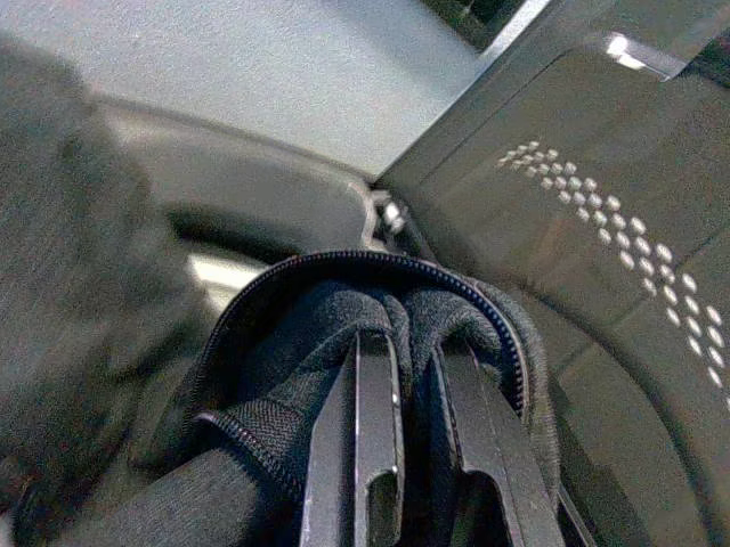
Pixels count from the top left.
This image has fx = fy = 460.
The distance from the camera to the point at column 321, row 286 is 126mm.
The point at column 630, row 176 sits 325mm from the camera.
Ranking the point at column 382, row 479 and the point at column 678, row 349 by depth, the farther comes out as the point at column 678, row 349.
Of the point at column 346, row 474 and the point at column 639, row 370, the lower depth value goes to the point at column 346, row 474.
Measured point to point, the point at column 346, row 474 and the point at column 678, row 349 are 295mm apart.
